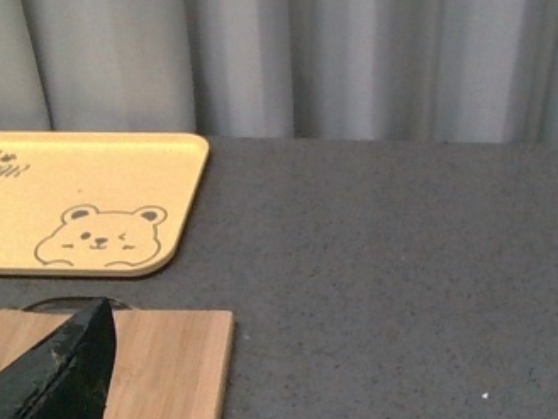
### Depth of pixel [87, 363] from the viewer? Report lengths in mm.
Approximately 92 mm.

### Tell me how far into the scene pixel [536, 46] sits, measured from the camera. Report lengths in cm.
Approximately 68.6 cm.

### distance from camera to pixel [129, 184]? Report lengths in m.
Approximately 0.678 m.

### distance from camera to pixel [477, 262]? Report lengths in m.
Approximately 0.555 m.

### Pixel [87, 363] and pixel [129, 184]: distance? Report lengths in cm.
Approximately 60.0 cm.

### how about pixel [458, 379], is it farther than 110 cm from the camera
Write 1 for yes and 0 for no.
0

